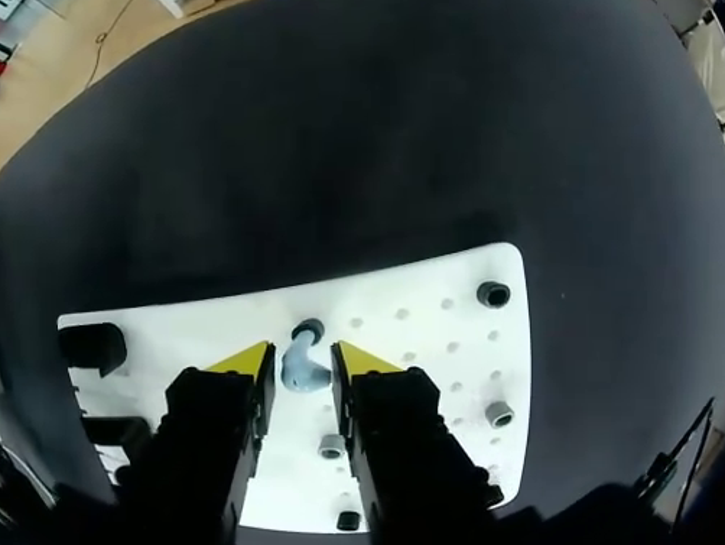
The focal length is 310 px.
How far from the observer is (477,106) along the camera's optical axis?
12.6 cm

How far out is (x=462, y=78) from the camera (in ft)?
0.412

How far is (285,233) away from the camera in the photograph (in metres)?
0.134

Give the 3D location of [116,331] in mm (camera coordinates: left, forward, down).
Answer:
(135, 128, 39)

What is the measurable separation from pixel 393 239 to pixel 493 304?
51 mm

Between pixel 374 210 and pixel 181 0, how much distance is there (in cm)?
162.2

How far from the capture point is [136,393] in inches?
5.42

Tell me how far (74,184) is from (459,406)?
0.922 ft

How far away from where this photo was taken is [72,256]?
143 mm

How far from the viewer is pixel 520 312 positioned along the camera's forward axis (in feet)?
0.410

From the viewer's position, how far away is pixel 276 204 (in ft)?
0.438

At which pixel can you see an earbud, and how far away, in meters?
(298, 372), 0.096 meters

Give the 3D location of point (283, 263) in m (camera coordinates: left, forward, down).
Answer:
(0.035, 0.135, -0.004)

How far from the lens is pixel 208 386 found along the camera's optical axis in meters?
0.071

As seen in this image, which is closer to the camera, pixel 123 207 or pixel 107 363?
pixel 107 363

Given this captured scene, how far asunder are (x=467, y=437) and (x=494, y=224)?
0.102 metres
